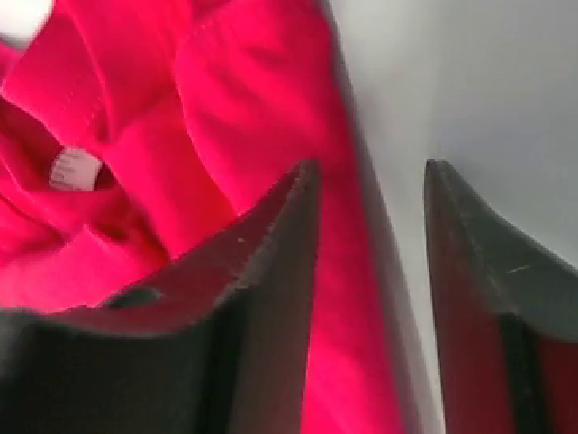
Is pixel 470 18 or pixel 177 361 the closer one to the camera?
pixel 177 361

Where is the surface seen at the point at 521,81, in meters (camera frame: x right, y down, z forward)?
(0.050, -0.029, 0.127)

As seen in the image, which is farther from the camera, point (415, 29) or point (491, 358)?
point (415, 29)

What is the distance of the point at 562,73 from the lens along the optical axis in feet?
0.397

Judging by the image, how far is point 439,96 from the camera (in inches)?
5.55

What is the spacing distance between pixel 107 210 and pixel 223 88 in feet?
0.217

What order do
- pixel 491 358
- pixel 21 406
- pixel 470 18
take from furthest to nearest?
1. pixel 470 18
2. pixel 491 358
3. pixel 21 406

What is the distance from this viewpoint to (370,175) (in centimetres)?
16.2

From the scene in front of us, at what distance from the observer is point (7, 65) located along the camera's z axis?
0.242 m

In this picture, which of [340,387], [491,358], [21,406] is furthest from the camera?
[340,387]

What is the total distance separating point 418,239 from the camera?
15.9cm

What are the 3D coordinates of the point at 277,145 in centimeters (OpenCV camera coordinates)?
(-0.3, -1.9, 16.2)

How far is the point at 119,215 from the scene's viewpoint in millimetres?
205

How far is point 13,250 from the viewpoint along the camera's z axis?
9.19 inches

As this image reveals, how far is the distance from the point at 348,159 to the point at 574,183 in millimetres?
57

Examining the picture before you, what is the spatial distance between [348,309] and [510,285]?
9.4 centimetres

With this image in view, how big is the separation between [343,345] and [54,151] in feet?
0.396

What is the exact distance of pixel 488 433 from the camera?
0.242 feet

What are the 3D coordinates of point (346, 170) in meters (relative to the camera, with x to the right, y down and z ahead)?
(0.015, -0.012, 0.160)

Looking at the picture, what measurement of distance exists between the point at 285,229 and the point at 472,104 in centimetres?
5.9

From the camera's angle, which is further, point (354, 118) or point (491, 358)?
point (354, 118)

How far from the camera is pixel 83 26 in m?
0.175
